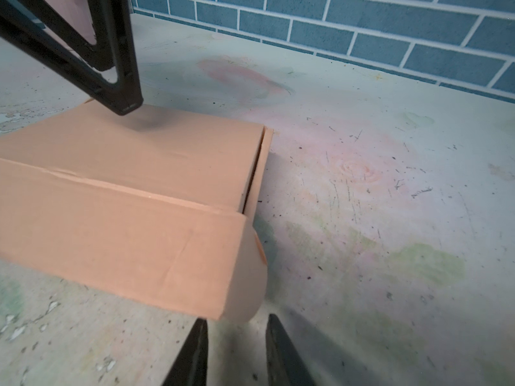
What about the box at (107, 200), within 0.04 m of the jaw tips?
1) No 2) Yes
1)
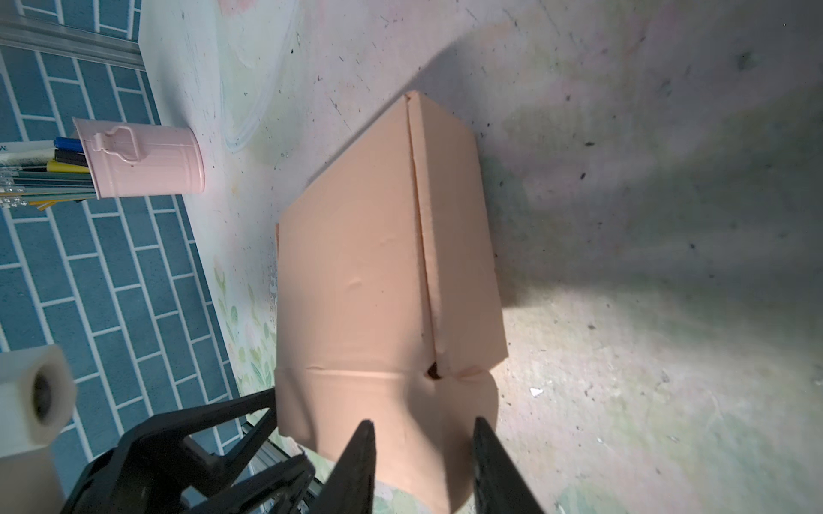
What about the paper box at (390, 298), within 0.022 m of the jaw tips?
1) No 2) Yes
1)
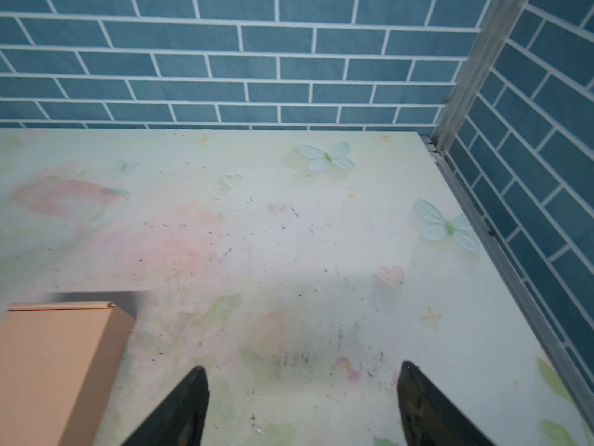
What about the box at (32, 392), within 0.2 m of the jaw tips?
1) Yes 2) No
2)
